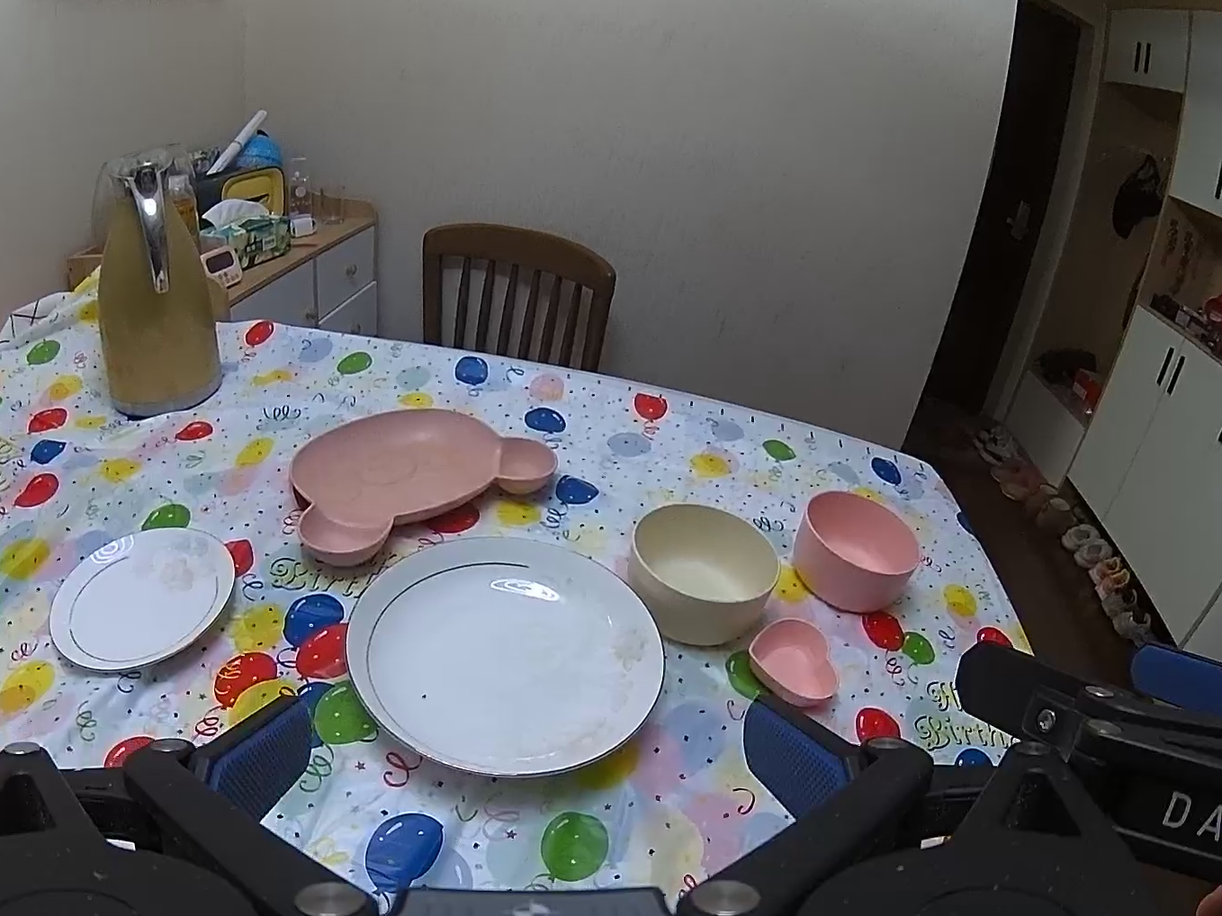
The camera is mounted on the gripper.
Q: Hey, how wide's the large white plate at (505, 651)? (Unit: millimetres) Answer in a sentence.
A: The estimated width of the large white plate at (505, 651) is 198 mm.
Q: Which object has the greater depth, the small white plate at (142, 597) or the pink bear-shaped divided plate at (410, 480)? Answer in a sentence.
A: Comparing how far the small white plate at (142, 597) and the pink bear-shaped divided plate at (410, 480) are from the camera, the farther is the pink bear-shaped divided plate.
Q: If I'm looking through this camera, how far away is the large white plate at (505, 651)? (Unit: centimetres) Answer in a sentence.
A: From the viewpoint of this photo, the large white plate at (505, 651) is 44.8 cm away.
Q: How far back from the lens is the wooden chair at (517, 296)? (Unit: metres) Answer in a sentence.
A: The wooden chair at (517, 296) lies at roughly 1.383 m from the camera.
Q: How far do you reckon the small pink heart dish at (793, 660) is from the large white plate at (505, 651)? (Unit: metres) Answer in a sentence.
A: distance from the small pink heart dish at (793, 660) to the large white plate at (505, 651) is roughly 0.211 m
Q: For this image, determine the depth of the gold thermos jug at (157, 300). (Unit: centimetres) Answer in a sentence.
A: In camera coordinates, the gold thermos jug at (157, 300) has a depth of 58.6 cm.
